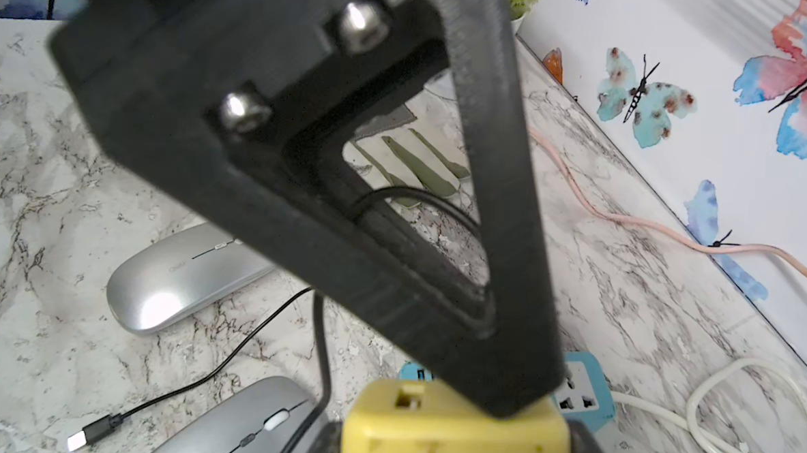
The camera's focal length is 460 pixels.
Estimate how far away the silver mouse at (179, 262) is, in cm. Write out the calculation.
True size ≈ 5.5 cm
Edge pixels: (166, 237), (202, 307)
Size in the image = √((202 − 166)² + (307 − 237)²) = 79 px
Depth = focal length × true size / size in the image = 460 × 5.5 / 79 = 32.0 cm
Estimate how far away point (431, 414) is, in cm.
7.6
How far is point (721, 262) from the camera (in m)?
0.549
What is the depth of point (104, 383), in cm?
27.6
